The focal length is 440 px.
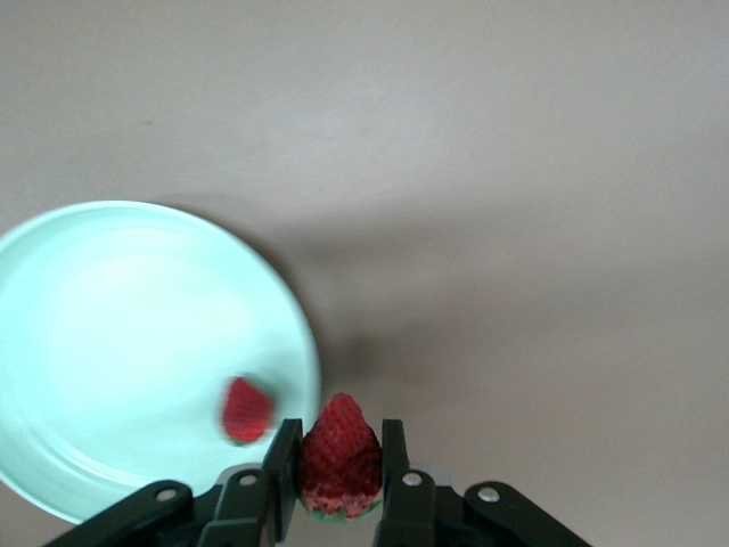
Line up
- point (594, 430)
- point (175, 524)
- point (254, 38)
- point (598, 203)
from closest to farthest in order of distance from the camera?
point (175, 524) < point (254, 38) < point (598, 203) < point (594, 430)

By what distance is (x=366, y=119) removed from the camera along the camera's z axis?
0.808 feet

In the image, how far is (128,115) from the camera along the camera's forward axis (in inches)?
9.48

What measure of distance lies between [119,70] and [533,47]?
22.7cm

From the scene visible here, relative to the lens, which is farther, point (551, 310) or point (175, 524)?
point (551, 310)

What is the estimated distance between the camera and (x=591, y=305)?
27.3cm

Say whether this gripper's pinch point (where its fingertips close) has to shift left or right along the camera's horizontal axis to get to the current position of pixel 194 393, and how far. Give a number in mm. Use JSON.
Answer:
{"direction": "left", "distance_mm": 95}

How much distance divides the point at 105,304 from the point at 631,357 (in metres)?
0.323

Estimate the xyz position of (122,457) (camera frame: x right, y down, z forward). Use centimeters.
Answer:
(-15.2, 11.0, 27.0)

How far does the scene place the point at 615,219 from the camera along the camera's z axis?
264 millimetres

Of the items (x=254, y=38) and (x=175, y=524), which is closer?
(x=175, y=524)

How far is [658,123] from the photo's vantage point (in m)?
0.254

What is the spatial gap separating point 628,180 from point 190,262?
0.259 meters

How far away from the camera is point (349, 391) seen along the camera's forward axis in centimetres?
27.7

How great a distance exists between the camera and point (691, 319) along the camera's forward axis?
27.8cm

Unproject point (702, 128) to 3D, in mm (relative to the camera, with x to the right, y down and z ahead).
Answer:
(195, -88, 255)

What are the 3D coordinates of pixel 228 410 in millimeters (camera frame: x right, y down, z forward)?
(-79, 75, 248)

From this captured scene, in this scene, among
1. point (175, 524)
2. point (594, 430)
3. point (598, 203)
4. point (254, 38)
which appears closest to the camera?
point (175, 524)

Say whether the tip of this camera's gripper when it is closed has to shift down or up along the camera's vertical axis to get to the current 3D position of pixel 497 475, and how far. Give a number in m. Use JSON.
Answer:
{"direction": "down", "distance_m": 0.070}

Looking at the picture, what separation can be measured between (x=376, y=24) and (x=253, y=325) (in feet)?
0.592

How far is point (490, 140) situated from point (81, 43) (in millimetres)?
228

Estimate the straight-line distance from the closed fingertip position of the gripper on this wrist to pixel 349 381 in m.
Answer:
0.111

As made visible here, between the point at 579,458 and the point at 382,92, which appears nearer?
the point at 382,92

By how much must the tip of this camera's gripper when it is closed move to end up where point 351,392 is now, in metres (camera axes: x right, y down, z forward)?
(0.000, 0.009, 0.113)

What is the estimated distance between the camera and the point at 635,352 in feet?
0.921

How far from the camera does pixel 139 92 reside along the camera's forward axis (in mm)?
239

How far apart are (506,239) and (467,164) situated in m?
0.050
